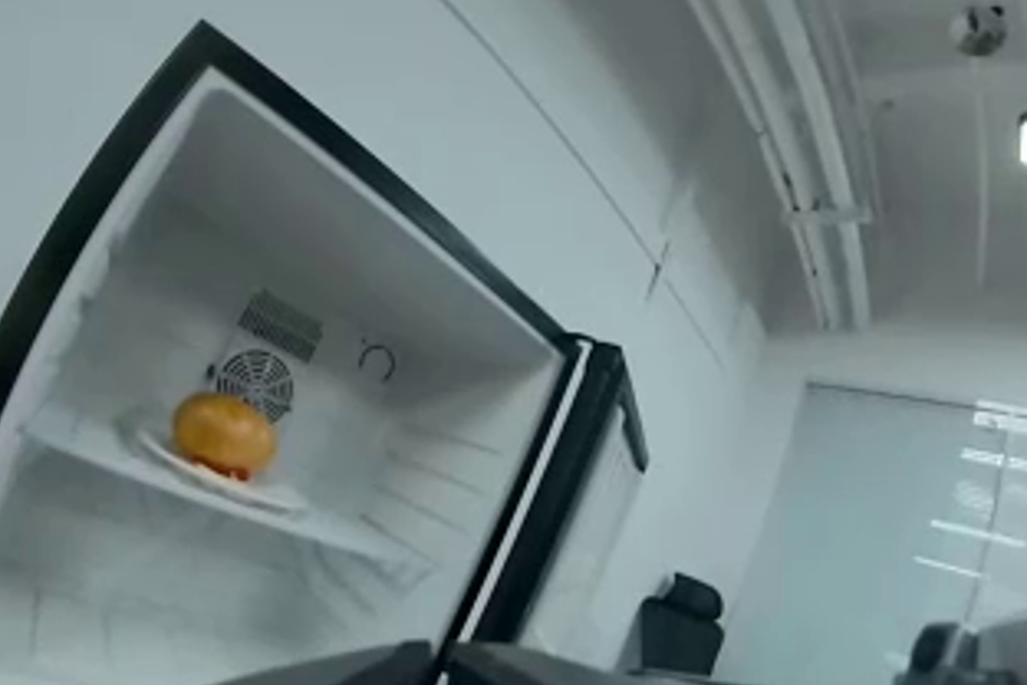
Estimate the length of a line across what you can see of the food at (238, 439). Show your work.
True size ~ 8.7 cm
Edges: (176, 415), (274, 454)
Size in the image = sqrt((274 - 176)**2 + (454 - 415)**2) = 105 px
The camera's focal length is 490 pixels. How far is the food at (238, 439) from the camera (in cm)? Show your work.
Distance from the camera = focal length * true size / size in the image = 490 * 8.7 / 105 = 40.6 cm
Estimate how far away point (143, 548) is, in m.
0.448
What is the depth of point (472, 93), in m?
1.198
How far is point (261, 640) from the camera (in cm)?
51.1
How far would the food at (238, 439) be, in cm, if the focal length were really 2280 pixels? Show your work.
Distance from the camera = focal length * true size / size in the image = 2280 * 8.7 / 105 = 188.9 cm
